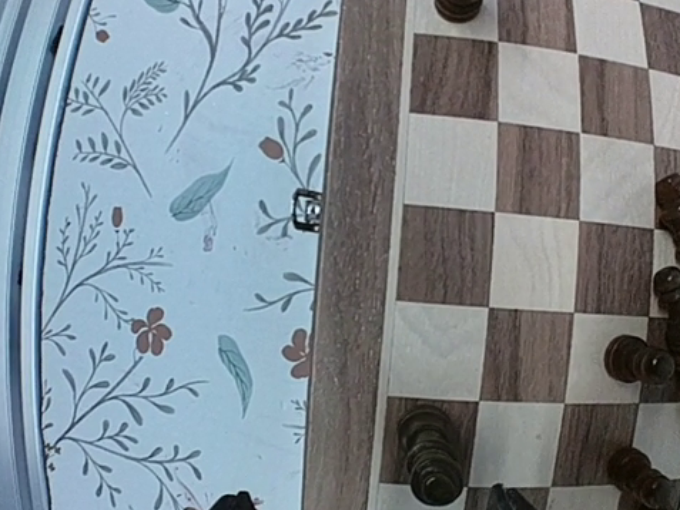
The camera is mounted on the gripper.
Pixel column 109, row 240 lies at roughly 18.5 cm from the camera.
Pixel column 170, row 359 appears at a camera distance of 18.1 cm.
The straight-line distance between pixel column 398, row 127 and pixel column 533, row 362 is 8.8 cm.
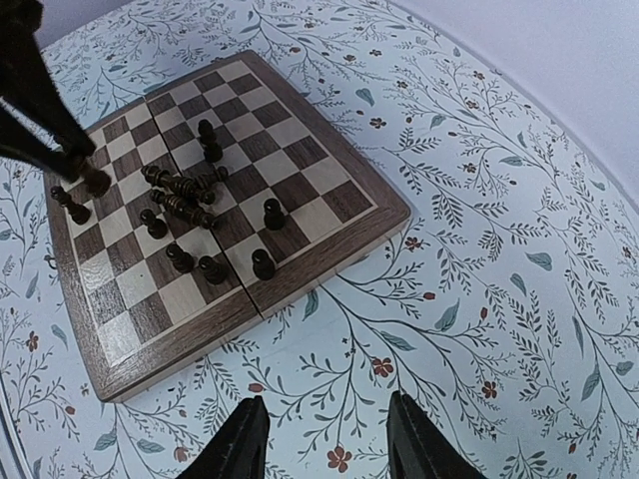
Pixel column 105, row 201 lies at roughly 26.8 cm from the camera.
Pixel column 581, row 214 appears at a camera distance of 30.1 cm.
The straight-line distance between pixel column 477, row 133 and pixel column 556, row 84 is 18.4 cm.
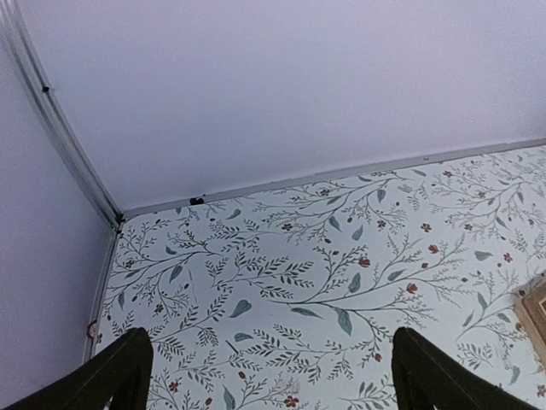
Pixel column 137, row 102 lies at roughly 39.8 cm from the camera.
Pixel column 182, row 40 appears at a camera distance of 34.7 cm.
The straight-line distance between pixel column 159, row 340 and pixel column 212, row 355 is 7.7 cm.
